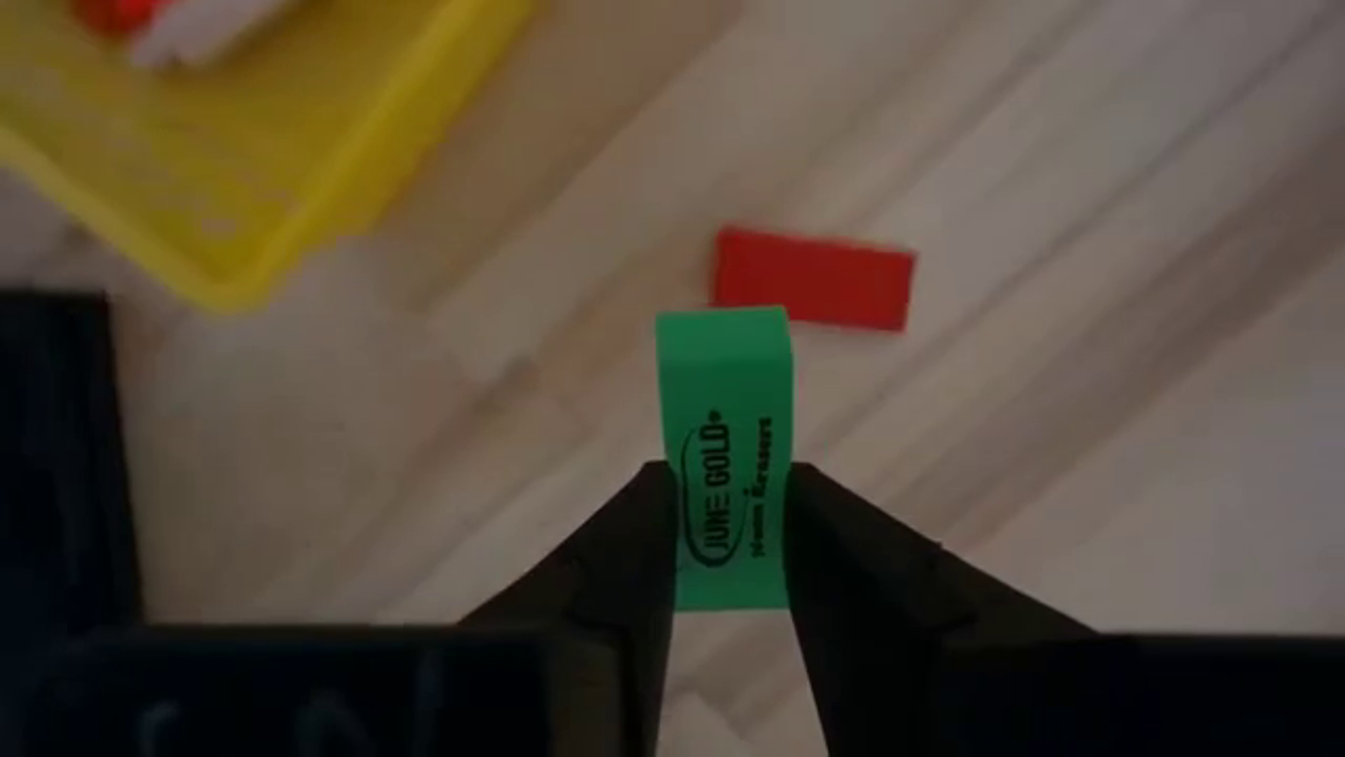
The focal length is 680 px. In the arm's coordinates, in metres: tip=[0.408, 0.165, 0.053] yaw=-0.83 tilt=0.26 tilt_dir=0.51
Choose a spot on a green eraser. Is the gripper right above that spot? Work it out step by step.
Green eraser: pixel (723, 474)
Going straight down, the gripper lands at: (739, 503)
Gap right in the picture ≈ -0.004 m
Gap up in the picture ≈ 0.008 m
Picture right, in the arm's axes = (cos(yaw), sin(yaw)) = (cos(-0.83), sin(-0.83)) = (0.675, -0.738)
Picture up, in the arm's axes = (-sin(yaw), cos(yaw)) = (0.738, 0.675)
Move = gap right * picture right + gap up * picture up = -0.004 * (0.675, -0.738) + 0.008 * (0.738, 0.675) = (0.003, 0.008) m
Target = tip + move = (0.408, 0.165) + (0.003, 0.008) = (0.411, 0.173) m
Distance to move = sqrt(0.003^2 + 0.008^2) = 0.009 m
Lined up (within 0.02 m)? 0.009 < 0.02, so yes
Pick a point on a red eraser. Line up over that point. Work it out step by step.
Red eraser: pixel (812, 278)
Going straight down, the gripper lands at: (739, 503)
Gap right in the picture ≈ 0.025 m
Gap up in the picture ≈ 0.039 m
Picture right, in the arm's axes = (cos(yaw), sin(yaw)) = (cos(-0.83), sin(-0.83)) = (0.675, -0.738)
Picture up, in the arm's axes = (-sin(yaw), cos(yaw)) = (0.738, 0.675)
Move = gap right * picture right + gap up * picture up = 0.025 * (0.675, -0.738) + 0.039 * (0.738, 0.675) = (0.046, 0.008) m
Target = tip + move = (0.408, 0.165) + (0.046, 0.008) = (0.454, 0.173) m
Distance to move = sqrt(0.046^2 + 0.008^2) = 0.047 m
Lined up to begin with (within 0.02 m)? 0.047 >= 0.02, so no
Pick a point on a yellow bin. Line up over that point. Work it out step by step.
Yellow bin: pixel (274, 146)
Going straight down, the gripper lands at: (739, 503)
Gap right in the picture ≈ -0.096 m
Gap up in the picture ≈ 0.069 m
Picture right, in the arm's axes = (cos(yaw), sin(yaw)) = (cos(-0.83), sin(-0.83)) = (0.675, -0.738)
Picture up, in the arm's axes = (-sin(yaw), cos(yaw)) = (0.738, 0.675)
Move = gap right * picture right + gap up * picture up = -0.096 * (0.675, -0.738) + 0.069 * (0.738, 0.675) = (-0.014, 0.117) m
Target = tip + move = (0.408, 0.165) + (-0.014, 0.117) = (0.394, 0.282) m
Distance to move = sqrt((-0.014)^2 + 0.117^2) = 0.118 m
Lined up to begin with (within 0.02 m)? 0.118 >= 0.02, so no
